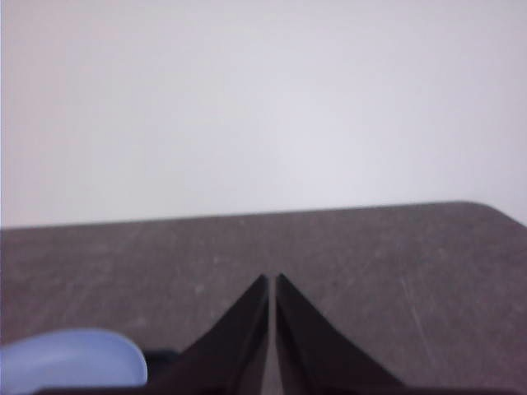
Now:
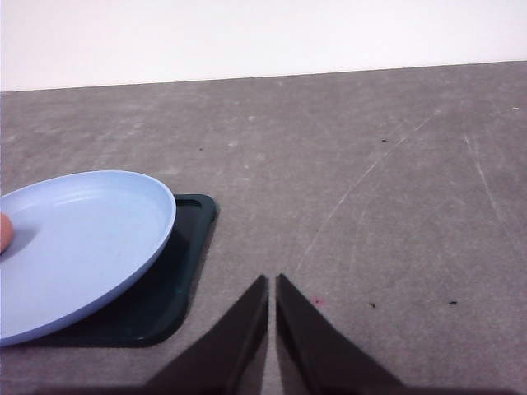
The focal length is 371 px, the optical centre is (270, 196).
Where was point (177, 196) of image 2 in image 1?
[147, 353]
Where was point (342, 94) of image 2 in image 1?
[296, 234]
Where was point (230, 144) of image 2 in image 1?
[196, 289]
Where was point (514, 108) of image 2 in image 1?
[440, 250]
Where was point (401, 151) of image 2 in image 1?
[349, 295]
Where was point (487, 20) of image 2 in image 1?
[410, 172]
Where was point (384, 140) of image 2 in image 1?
[334, 283]
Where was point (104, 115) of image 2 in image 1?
[74, 258]
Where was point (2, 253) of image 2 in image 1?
out of view
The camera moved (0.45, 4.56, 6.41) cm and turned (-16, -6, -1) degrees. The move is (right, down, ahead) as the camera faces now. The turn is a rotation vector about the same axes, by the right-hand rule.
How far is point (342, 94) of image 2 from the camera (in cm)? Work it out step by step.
In image 1: (296, 234)
Lens distortion: small
Corrected for the turn = (296, 234) rotated by (16, 6, 1) degrees = (336, 130)
Disparity in y = 130 - 94 = 36 px
Pixels from centre = 130 - 196 = -66 px
Depth = (focal length * move down - pixels from centre * move ahead) / disparity = (371 * 4.56 - (-66) * 6.41) / 36 = (1691.76 - (-423.06)) / 36 = 2114.82 / 36 = 58.7 cm
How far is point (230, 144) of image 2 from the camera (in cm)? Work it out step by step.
In image 1: (196, 289)
Lens distortion: small
Corrected for the turn = (196, 289) rotated by (16, 6, 1) degrees = (237, 182)
Disparity in y = 182 - 144 = 38 px
Pixels from centre = 182 - 196 = -14 px
Depth = (focal length * move down - pixels from centre * move ahead) / disparity = (371 * 4.56 - (-14) * 6.41) / 38 = (1691.76 - (-89.74)) / 38 = 1781.5 / 38 = 46.9 cm
